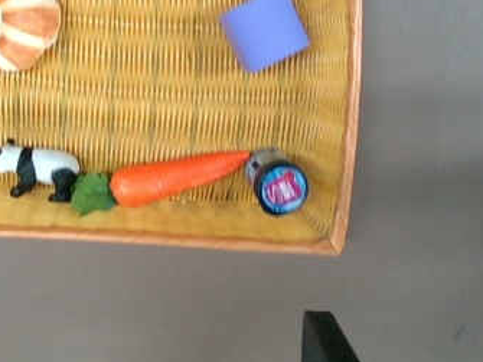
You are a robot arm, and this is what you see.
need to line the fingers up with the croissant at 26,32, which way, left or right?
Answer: Confirmed: left.
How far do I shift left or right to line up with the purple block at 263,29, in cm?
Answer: Roughly 9.1 cm right.
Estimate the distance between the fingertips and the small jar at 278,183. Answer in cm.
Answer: About 35.9 cm from the small jar at 278,183.
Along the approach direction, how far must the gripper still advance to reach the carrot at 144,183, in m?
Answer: Around 0.398 m to go.
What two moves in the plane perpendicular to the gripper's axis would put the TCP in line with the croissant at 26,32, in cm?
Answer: It's 12.7 cm left and 12.4 cm up.
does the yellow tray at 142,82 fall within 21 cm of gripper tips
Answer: No.
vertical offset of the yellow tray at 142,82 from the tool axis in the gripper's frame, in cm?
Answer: Shift 7.7 cm up.
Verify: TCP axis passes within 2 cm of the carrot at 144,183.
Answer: No.
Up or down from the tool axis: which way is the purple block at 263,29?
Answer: It's up in the gripper's frame.
